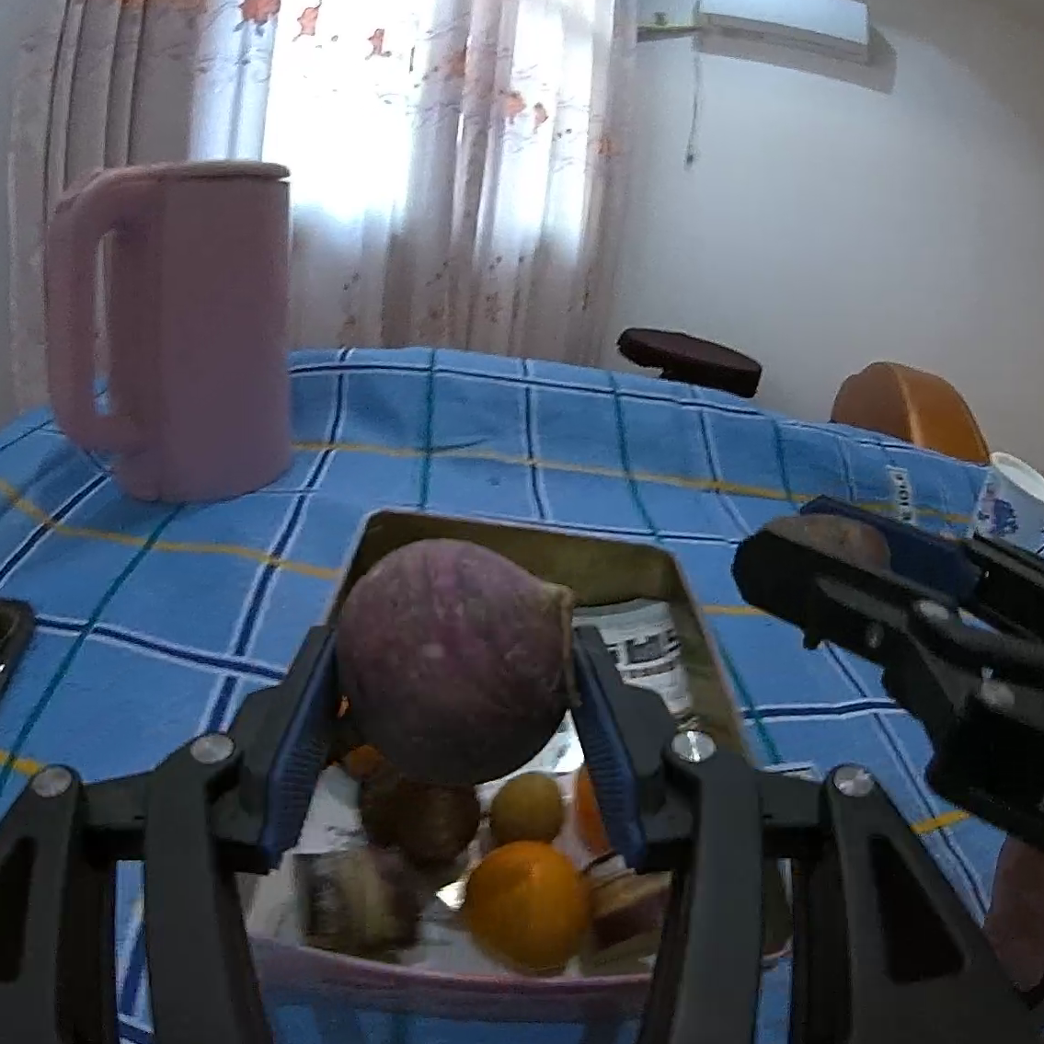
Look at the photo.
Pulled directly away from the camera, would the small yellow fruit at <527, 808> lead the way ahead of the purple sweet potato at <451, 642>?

yes

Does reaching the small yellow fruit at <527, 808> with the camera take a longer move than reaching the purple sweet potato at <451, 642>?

yes

